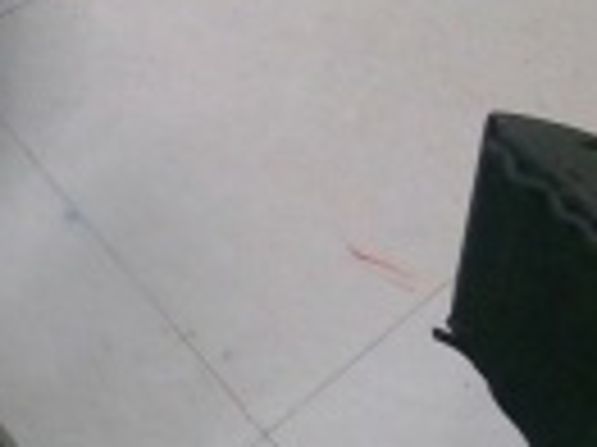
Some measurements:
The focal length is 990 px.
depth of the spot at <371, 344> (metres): 0.174
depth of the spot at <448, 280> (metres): 0.187
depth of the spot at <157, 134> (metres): 0.181
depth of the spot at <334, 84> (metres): 0.202
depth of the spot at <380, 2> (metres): 0.218
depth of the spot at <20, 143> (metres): 0.169
